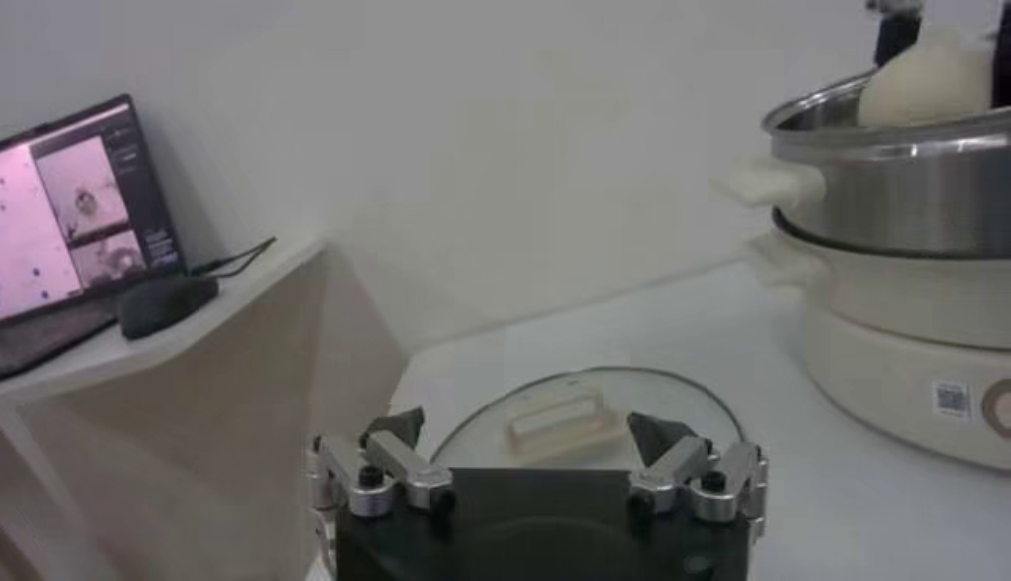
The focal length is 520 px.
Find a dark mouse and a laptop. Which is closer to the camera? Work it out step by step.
Dark mouse: at (160, 302), depth ≈ 47.3 cm
Laptop: at (89, 240), depth ≈ 69.9 cm
Comparison: 47.3 < 69.9
Closer to the camera: dark mouse
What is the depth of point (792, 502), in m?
0.34
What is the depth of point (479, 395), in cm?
59.3
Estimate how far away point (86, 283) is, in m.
0.71
